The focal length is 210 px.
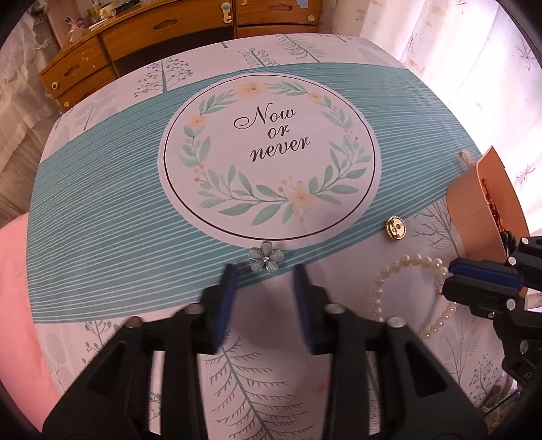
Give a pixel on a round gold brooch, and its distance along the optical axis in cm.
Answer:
(395, 229), 13.6 cm

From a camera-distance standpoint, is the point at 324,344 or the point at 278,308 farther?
the point at 278,308

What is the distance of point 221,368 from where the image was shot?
105 millimetres

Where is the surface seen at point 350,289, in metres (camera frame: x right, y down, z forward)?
(0.058, 0.052, 0.126)

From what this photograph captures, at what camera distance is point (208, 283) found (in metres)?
0.127

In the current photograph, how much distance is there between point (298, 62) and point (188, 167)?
0.208 metres

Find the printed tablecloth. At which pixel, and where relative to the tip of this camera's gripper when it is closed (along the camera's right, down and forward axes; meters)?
(102, 237), offset (-0.138, -0.014, 0.005)

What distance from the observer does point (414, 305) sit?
0.389 feet

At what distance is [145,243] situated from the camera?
0.135 meters

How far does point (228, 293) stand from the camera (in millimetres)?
90

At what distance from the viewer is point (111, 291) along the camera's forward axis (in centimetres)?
12.0

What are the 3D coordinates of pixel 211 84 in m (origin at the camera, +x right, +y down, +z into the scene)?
(-0.062, -0.148, 0.202)

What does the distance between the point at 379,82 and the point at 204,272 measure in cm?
31.6

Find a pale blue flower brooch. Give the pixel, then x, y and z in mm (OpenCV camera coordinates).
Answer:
(265,260), at (0, 31, 132)

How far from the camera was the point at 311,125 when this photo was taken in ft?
0.582

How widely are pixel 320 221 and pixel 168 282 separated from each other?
114 mm

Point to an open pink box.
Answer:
[467,203]

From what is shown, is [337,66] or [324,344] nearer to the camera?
[324,344]

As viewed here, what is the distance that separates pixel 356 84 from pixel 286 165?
0.560 ft

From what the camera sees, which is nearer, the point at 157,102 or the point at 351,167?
the point at 351,167

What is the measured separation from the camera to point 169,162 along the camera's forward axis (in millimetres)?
161
